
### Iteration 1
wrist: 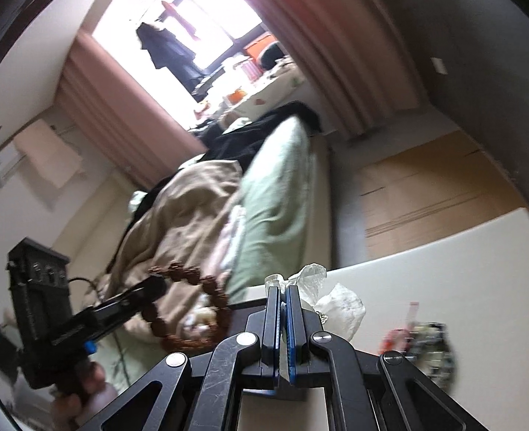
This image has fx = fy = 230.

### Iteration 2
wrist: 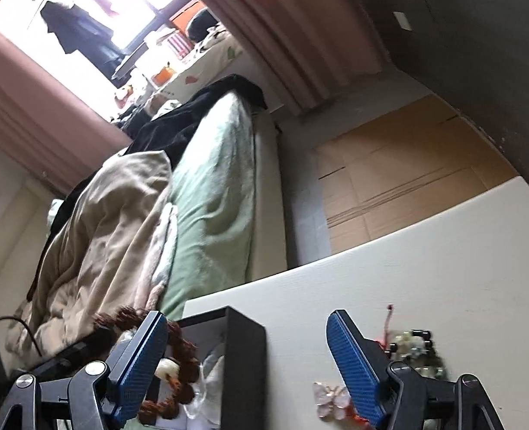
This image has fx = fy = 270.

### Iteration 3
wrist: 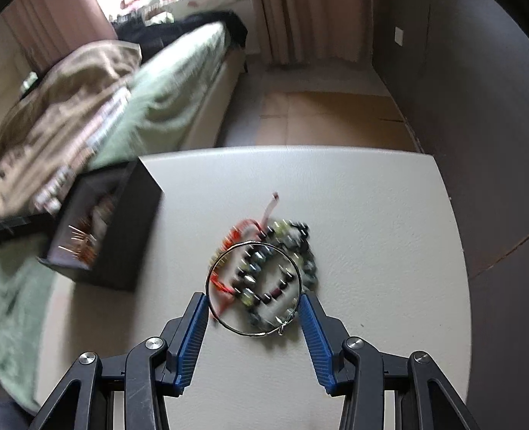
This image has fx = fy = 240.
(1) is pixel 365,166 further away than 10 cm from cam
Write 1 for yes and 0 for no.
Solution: 1
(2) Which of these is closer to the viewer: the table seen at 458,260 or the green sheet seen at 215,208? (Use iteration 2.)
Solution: the table
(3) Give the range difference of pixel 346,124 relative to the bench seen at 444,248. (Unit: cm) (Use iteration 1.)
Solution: 114.4 cm
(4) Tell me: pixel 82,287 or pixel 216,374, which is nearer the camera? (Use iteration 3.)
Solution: pixel 216,374
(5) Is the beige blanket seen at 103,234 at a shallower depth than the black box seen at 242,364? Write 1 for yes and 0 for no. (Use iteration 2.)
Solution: 0
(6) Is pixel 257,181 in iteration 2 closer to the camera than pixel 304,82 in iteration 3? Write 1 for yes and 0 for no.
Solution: 1
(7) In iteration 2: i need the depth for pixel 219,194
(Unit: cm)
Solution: 60.2 cm
